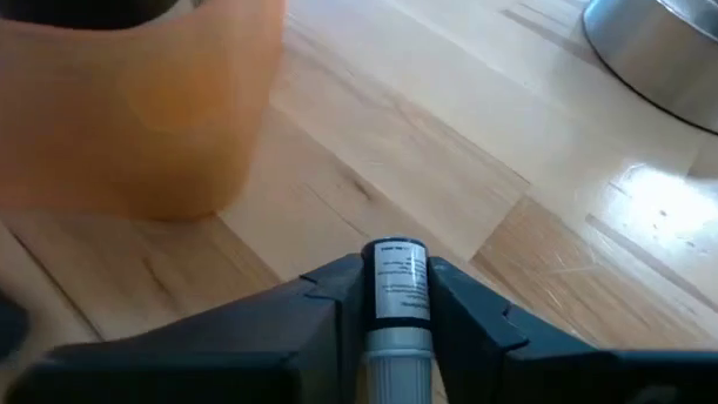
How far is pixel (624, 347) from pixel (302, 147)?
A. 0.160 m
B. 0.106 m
B

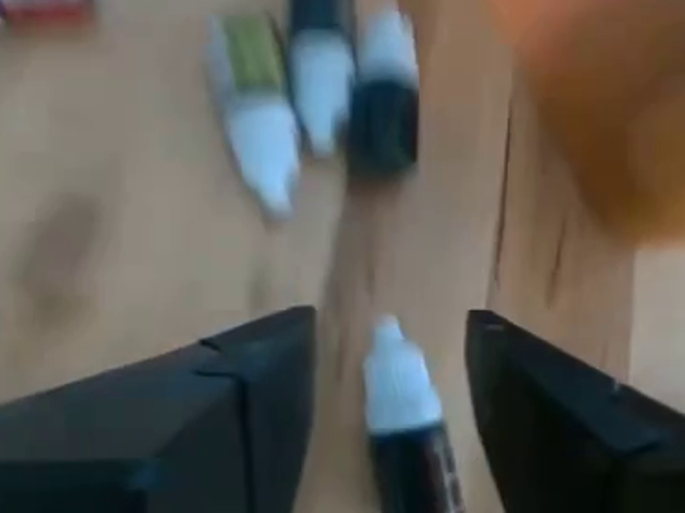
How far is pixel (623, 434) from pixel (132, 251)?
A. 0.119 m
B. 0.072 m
A

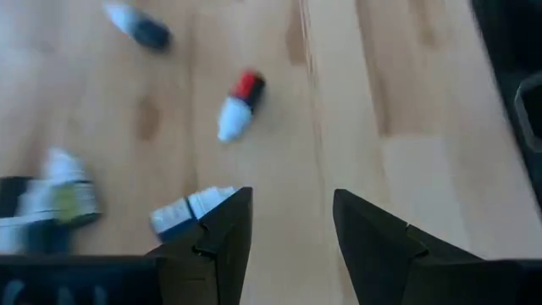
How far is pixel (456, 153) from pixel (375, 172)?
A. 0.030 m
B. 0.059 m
B

